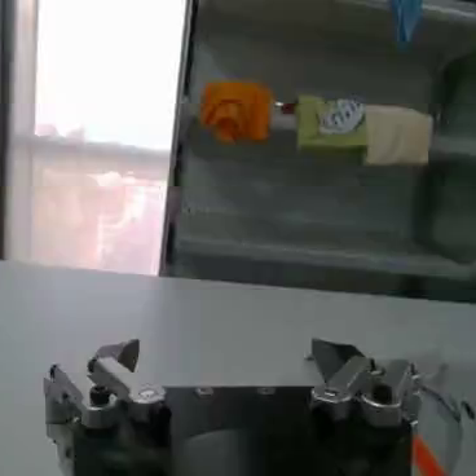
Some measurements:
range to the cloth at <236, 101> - 110.5 cm
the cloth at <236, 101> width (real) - 18.1 cm
